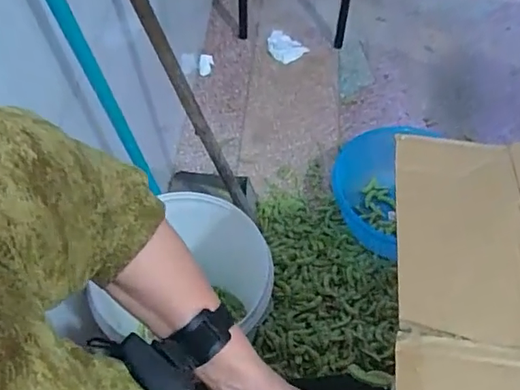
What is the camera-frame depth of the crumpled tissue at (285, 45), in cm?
179.1
